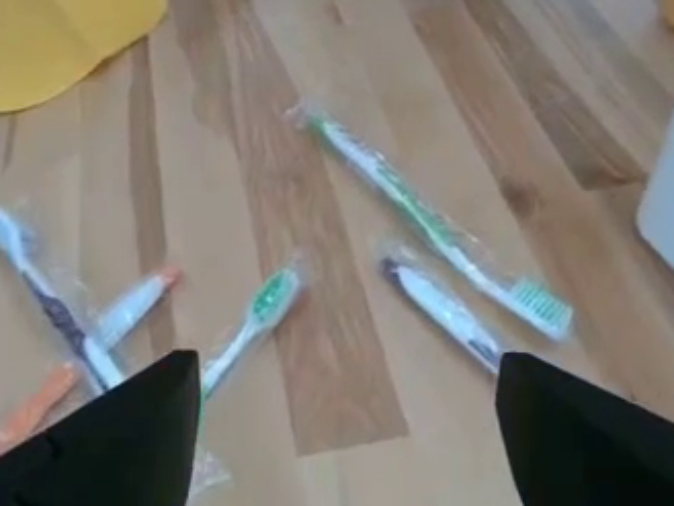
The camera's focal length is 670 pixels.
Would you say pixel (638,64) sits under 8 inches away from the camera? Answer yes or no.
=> No
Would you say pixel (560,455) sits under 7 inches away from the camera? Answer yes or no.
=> Yes
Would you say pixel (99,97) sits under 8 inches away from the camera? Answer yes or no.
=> No
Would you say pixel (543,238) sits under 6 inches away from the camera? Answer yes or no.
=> No
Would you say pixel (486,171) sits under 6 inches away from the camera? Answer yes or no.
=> No
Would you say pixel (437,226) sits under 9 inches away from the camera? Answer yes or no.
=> No
